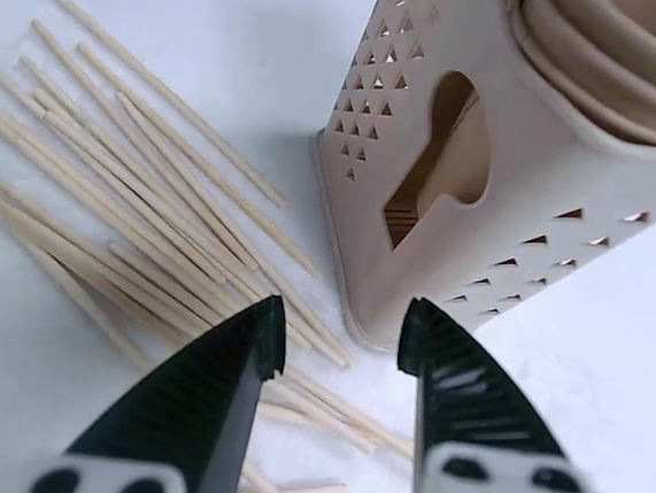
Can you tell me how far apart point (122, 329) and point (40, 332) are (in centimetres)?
3.2

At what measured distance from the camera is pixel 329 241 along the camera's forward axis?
0.274 m

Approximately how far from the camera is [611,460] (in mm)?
268

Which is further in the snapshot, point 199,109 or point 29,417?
point 199,109

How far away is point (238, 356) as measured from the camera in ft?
0.366

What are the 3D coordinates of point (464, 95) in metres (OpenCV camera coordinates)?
(0.045, -0.050, 0.174)

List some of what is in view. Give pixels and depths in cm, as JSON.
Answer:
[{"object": "cream perforated basket", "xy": [485, 180], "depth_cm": 16.2}]

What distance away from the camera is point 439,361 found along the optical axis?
109 millimetres

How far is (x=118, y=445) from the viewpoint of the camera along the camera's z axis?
8.2 centimetres

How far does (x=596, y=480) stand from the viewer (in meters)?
0.260

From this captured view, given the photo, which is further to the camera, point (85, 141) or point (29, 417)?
point (85, 141)

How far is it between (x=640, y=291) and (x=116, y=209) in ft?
1.006

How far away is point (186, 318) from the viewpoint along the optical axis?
234 millimetres

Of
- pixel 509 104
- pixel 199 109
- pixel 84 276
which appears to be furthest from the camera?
pixel 199 109

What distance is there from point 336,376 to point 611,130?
0.513ft

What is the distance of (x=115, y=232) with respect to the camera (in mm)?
243

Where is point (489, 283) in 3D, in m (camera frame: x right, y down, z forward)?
(0.059, 0.013, 0.196)

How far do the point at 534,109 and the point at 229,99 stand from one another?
0.670 ft
